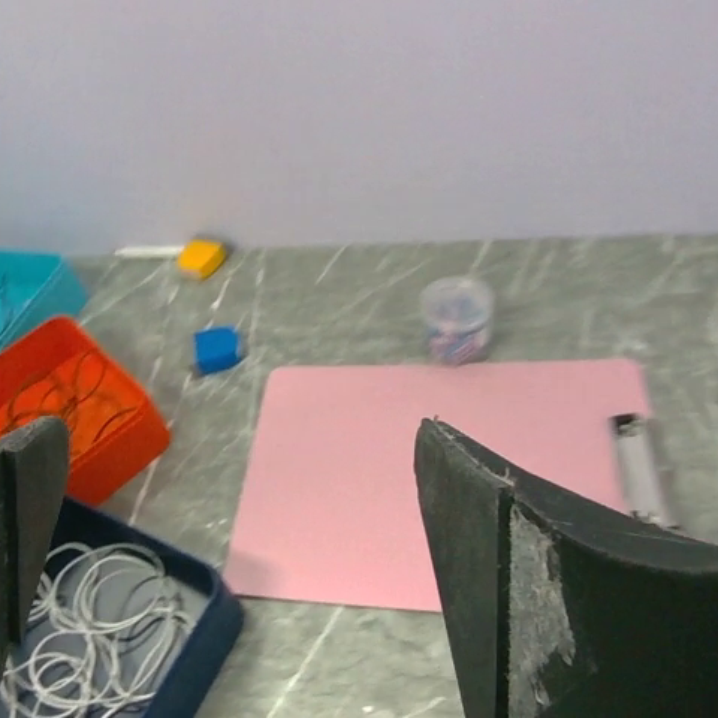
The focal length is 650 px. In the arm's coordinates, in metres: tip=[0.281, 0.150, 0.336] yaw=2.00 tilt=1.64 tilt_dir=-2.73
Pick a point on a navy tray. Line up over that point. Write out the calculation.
Navy tray: at (180, 691)
Where the gripper would land: below the picture
Error right in the picture ≈ -0.119 m
Error up in the picture ≈ 0.039 m
Picture right, in the arm's axes = (cos(yaw), sin(yaw)) = (cos(2.00), sin(2.00)) = (-0.416, 0.909)
Picture up, in the arm's axes = (-sin(yaw), cos(yaw)) = (-0.909, -0.416)
Move = error right · picture right + error up · picture up = -0.119 · (-0.416, 0.909) + 0.039 · (-0.909, -0.416) = (0.014, -0.124) m
Target = tip + move = (0.281, 0.150) + (0.014, -0.124) = (0.295, 0.026) m
Distance to move = √(0.014² + (-0.124)²) = 0.125 m
Lined up to begin with (within 0.02 m)? 0.125 ≥ 0.02, so no
